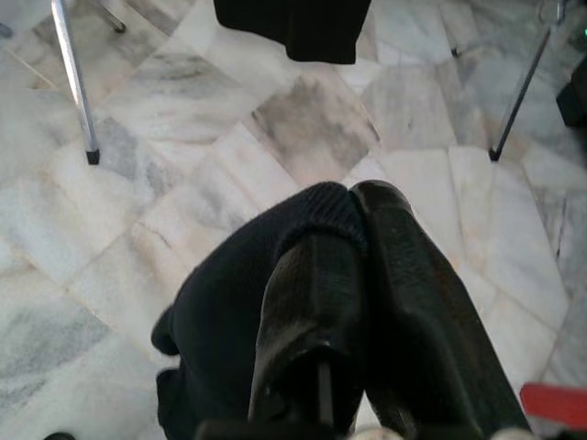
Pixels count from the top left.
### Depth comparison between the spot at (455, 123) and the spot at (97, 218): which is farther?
the spot at (455, 123)

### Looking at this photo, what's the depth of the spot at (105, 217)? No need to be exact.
approx. 0.80 m

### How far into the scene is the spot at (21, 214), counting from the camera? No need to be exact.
approx. 0.77 m

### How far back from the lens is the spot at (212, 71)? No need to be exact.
approx. 1.00 m

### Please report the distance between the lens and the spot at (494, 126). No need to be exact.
approx. 1.08 m

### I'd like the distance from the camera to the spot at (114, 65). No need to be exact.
approx. 0.96 m

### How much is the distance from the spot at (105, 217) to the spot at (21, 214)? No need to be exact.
approx. 0.17 m

